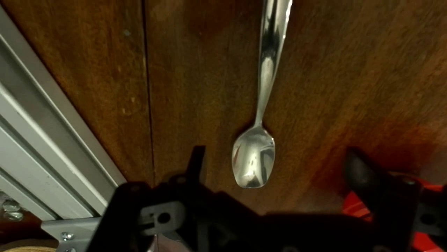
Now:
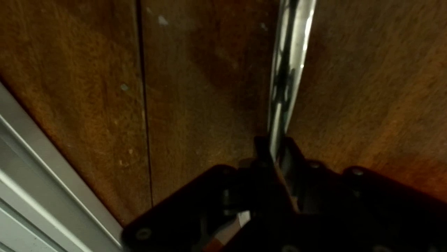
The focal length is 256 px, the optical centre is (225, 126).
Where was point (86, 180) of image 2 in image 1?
[92, 129]
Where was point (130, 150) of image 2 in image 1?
[132, 98]
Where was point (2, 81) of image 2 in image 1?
[16, 25]
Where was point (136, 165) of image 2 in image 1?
[137, 113]
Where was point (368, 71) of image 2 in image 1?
[347, 20]
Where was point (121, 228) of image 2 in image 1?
[124, 179]
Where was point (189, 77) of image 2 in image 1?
[185, 24]
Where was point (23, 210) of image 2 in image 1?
[37, 145]
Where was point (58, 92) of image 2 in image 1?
[67, 37]
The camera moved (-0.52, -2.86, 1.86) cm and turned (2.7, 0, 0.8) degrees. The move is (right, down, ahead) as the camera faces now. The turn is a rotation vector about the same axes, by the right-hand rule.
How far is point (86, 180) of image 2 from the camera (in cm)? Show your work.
Same point in image 1: (92, 129)
Lens distortion: small
Corrected for the turn = (92, 129) rotated by (-2.7, 0, -0.8) degrees = (92, 143)
Parallax in y = 143 - 180 = -37 px
Pixels from centre = 143 - 126 = 17 px
Depth = (focal length * move down - pixels from centre * move ahead) / parallax = (256 * (-2.86) - 17 * 1.86) / (-37) = (-732.16 - 31.62) / (-37) = -763.78 / (-37) = 20.6 cm
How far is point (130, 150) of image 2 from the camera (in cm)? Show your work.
Same point in image 1: (132, 98)
Lens distortion: small
Corrected for the turn = (132, 98) rotated by (-2.7, 0, -0.8) degrees = (132, 111)
Parallax in y = 111 - 150 = -39 px
Pixels from centre = 111 - 126 = -15 px
Depth = (focal length * move down - pixels from centre * move ahead) / parallax = (256 * (-2.86) - (-15) * 1.86) / (-39) = (-732.16 - (-27.9)) / (-39) = -704.26 / (-39) = 18.1 cm
